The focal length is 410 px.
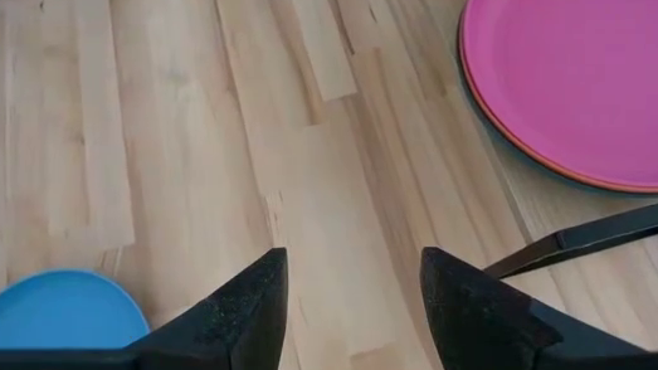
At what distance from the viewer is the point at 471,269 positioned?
0.090 m

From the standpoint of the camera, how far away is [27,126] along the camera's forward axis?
0.474m

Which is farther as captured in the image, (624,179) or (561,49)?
(561,49)

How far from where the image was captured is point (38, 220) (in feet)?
1.426

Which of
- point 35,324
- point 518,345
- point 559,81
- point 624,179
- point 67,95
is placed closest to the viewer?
point 518,345

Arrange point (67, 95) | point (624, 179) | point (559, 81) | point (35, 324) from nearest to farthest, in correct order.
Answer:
point (624, 179) < point (559, 81) < point (35, 324) < point (67, 95)

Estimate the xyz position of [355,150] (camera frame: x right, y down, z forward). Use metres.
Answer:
(0.029, -0.038, 0.449)

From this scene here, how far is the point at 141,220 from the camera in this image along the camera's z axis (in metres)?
0.430

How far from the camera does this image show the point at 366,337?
0.386m

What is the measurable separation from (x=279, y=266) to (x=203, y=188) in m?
0.370

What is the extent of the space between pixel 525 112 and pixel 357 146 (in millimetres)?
213

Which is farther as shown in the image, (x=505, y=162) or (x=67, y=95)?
(x=67, y=95)

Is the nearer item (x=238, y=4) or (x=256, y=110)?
(x=256, y=110)

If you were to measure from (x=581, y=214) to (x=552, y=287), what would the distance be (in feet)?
0.271

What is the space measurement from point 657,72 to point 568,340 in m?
0.288

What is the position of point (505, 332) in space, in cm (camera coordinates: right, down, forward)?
(2.9, 2.4, 6.7)

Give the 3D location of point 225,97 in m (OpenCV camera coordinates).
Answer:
(-0.121, -0.102, 0.477)

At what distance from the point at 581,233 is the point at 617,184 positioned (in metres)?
0.035

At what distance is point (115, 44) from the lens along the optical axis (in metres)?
0.509

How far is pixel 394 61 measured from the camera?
19.12 inches

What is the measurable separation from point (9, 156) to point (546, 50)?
551mm

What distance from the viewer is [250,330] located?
0.222 feet

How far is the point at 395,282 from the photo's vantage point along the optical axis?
40.1cm
